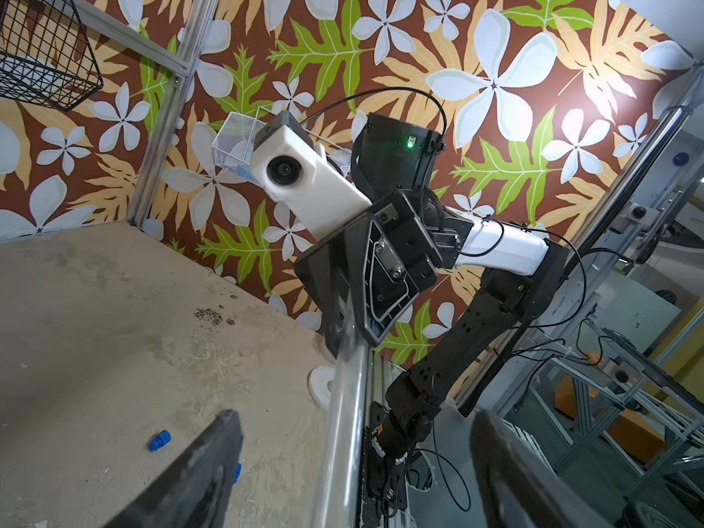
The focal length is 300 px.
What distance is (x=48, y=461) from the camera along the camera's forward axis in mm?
316

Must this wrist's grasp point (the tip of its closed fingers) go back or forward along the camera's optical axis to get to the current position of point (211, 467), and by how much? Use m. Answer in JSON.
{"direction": "back", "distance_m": 0.017}

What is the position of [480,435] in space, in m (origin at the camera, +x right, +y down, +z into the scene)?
(0.039, 0.048, 0.089)

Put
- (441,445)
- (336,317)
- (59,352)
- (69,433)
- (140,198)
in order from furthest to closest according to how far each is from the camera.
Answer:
(140,198) → (441,445) → (59,352) → (69,433) → (336,317)

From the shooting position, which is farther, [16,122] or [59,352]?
[16,122]

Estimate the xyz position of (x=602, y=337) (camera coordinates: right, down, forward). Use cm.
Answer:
(64.3, 17.7, 75.0)

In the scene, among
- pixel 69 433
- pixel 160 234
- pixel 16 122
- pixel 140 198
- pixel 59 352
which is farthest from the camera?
pixel 160 234

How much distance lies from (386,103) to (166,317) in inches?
24.83

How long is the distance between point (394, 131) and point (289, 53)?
0.586 metres

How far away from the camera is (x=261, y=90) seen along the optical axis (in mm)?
714

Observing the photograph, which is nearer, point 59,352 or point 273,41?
point 59,352

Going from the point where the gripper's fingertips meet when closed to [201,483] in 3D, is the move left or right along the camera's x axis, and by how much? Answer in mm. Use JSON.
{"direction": "left", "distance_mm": 38}

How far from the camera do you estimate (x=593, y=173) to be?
679mm

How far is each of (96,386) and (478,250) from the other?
1.727ft

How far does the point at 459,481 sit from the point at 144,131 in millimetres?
1017

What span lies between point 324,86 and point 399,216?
0.609 m

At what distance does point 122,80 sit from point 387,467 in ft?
2.846

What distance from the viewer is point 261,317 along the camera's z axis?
0.721 meters

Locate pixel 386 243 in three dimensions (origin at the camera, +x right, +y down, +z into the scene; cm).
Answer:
(2.3, -1.3, 19.9)

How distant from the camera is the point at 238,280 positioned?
855 millimetres

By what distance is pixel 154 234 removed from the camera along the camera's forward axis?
0.847 meters

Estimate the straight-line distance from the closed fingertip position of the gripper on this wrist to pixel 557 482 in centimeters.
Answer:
5.4

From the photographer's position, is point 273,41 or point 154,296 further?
point 273,41

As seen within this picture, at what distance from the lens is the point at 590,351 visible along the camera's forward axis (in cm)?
78.1

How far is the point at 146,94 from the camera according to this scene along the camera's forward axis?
0.671 metres

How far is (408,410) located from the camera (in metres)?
0.504

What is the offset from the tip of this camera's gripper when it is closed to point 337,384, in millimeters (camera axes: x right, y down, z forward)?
(-8, -1, 33)
